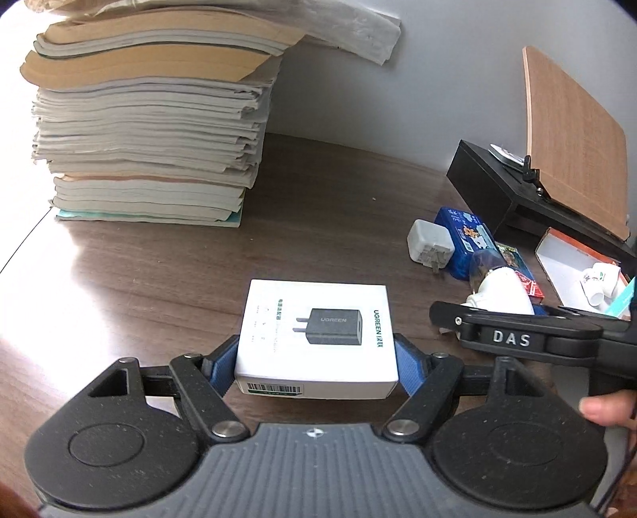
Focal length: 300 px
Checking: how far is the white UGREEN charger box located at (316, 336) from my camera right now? Around 13.3 centimetres.
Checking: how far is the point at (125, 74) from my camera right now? Around 13.9 centimetres.
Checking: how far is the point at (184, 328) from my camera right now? Around 18.2 centimetres.
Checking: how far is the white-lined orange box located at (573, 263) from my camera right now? Around 36.4 centimetres.
